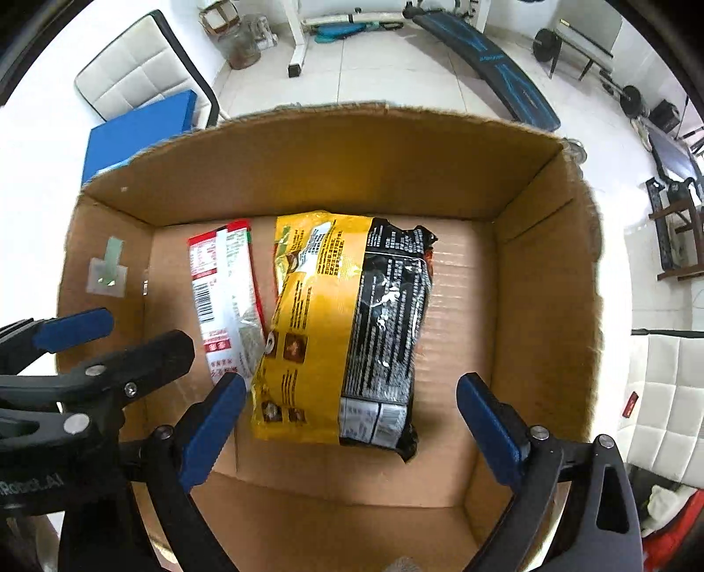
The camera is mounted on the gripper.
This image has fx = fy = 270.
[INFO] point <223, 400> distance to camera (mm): 79
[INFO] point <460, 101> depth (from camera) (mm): 888
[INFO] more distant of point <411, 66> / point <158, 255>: point <411, 66>
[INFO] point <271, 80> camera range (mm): 999
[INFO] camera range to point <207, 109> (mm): 581
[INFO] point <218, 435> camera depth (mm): 72
